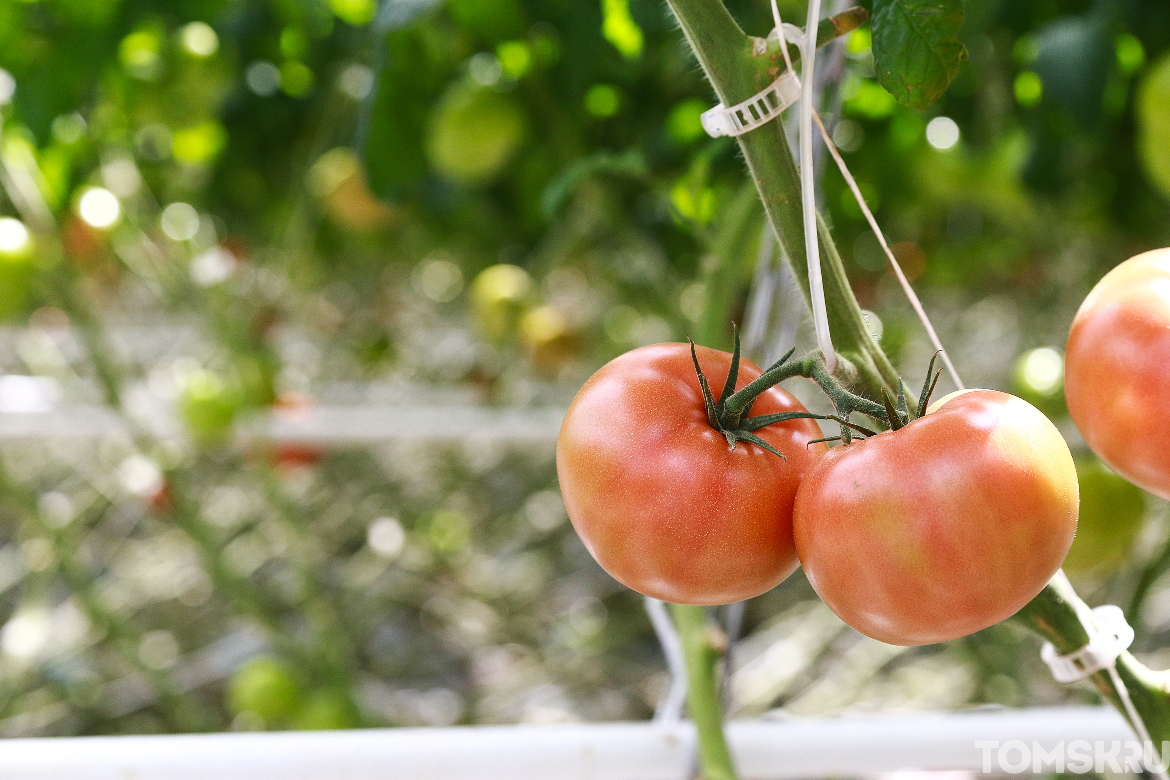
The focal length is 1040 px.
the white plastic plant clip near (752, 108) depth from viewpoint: 29.8 centimeters.
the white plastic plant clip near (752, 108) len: 2.9 centimeters.
